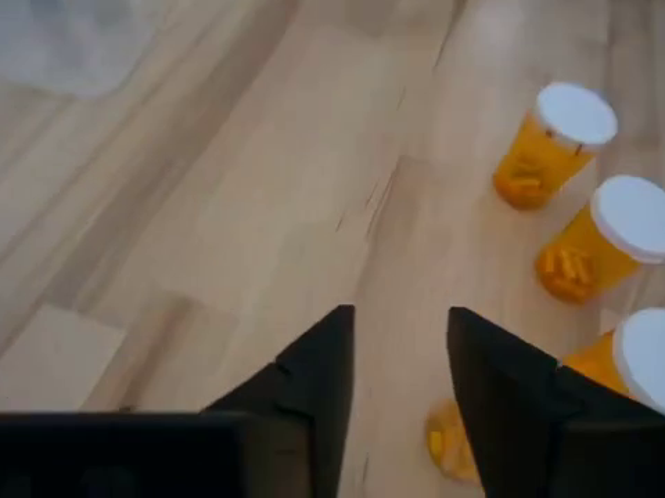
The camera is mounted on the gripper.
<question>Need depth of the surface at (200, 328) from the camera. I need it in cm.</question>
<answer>20.7 centimetres</answer>
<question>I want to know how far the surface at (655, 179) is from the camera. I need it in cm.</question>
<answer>32.0 centimetres</answer>
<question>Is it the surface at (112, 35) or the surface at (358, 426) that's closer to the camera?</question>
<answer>the surface at (358, 426)</answer>
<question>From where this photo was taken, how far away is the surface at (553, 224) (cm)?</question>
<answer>26.6 centimetres</answer>
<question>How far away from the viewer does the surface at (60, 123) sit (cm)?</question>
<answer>24.7 centimetres</answer>
